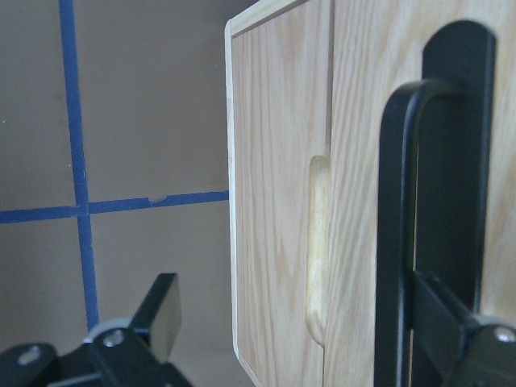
Question: How do I reposition the tool tip sideways and up or down so it's aimed at the long black metal bar handle @ column 397, row 243?
1: right: 36 mm, down: 26 mm 2: left: 36 mm, down: 26 mm 3: right: 36 mm, up: 26 mm 4: left: 36 mm, up: 26 mm
Answer: 3: right: 36 mm, up: 26 mm

Question: Give me the range from the camera to the long black metal bar handle @ column 397, row 243.
1: 133 mm 2: 83 mm
Answer: 1: 133 mm

